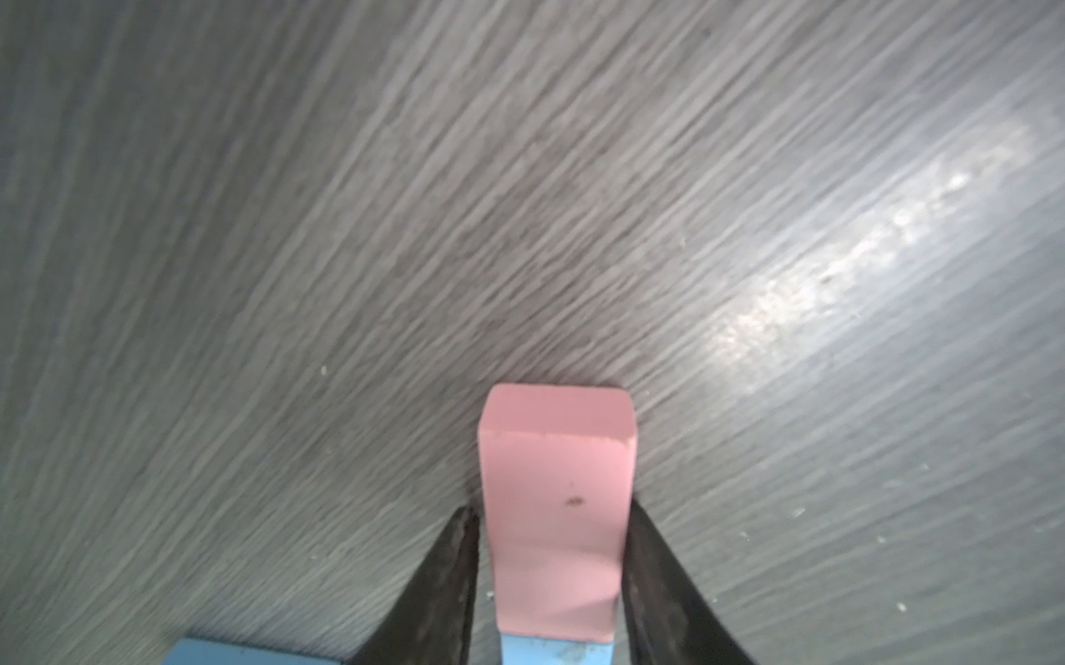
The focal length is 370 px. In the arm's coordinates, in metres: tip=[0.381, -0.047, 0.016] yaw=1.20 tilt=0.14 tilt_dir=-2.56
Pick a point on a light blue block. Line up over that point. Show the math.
Light blue block: at (530, 645)
Where the gripper would land: (541, 530)
Offset right in the image: about -0.001 m
Offset up in the image: about -0.022 m
Image right, in the arm's axes = (cos(yaw), sin(yaw)) = (cos(1.20), sin(1.20)) = (0.362, 0.932)
Image up, in the arm's axes = (-sin(yaw), cos(yaw)) = (-0.932, 0.362)
Move = offset right * image right + offset up * image up = -0.001 * (0.362, 0.932) + (-0.022) * (-0.932, 0.362) = (0.020, -0.009) m
New position = tip + move = (0.381, -0.047) + (0.020, -0.009) = (0.401, -0.056) m
Distance to move = sqrt(0.020^2 + (-0.009)^2) = 0.022 m
Lined up already (within 0.02 m)? 0.022 >= 0.02, so no
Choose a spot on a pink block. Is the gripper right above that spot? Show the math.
Pink block: at (556, 435)
Where the gripper would land: (541, 530)
Offset right in the image: about 0.004 m
Offset up in the image: about 0.039 m
Image right, in the arm's axes = (cos(yaw), sin(yaw)) = (cos(1.20), sin(1.20)) = (0.362, 0.932)
Image up, in the arm's axes = (-sin(yaw), cos(yaw)) = (-0.932, 0.362)
Move = offset right * image right + offset up * image up = 0.004 * (0.362, 0.932) + 0.039 * (-0.932, 0.362) = (-0.035, 0.018) m
New position = tip + move = (0.381, -0.047) + (-0.035, 0.018) = (0.346, -0.029) m
Distance to move = sqrt((-0.035)^2 + 0.018^2) = 0.039 m
Lined up (within 0.02 m)? 0.039 >= 0.02, so no
